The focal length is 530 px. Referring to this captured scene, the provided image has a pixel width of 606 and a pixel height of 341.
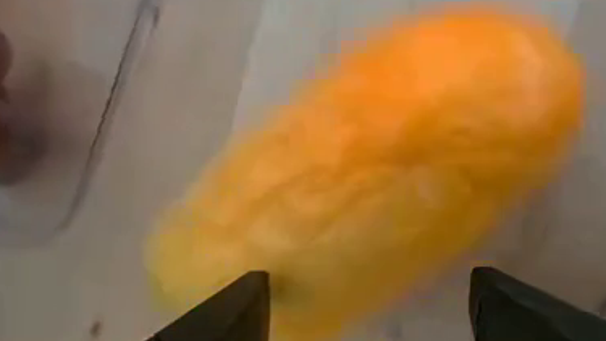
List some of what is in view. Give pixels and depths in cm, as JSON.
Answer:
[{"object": "mango", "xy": [367, 167], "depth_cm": 11.2}]

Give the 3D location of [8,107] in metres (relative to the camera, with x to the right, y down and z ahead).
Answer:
(-0.108, -0.023, 0.195)

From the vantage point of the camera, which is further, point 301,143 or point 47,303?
point 47,303

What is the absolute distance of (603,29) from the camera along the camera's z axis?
0.459 feet

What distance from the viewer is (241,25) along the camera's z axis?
0.581ft

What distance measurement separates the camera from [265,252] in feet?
0.386

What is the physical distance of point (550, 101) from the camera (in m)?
0.109

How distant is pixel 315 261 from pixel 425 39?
0.054m

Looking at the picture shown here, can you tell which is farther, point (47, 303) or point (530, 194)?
point (47, 303)

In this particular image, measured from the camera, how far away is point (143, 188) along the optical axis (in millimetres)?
182

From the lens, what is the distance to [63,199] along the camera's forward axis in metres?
0.193

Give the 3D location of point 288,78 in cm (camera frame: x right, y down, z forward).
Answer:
(-0.5, -2.9, 16.9)

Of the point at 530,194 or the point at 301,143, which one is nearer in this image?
the point at 301,143

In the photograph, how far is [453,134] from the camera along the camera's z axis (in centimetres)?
11.0

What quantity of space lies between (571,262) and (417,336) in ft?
0.151

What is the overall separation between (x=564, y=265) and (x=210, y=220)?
9.3 centimetres

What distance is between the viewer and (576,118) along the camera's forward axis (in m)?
0.113
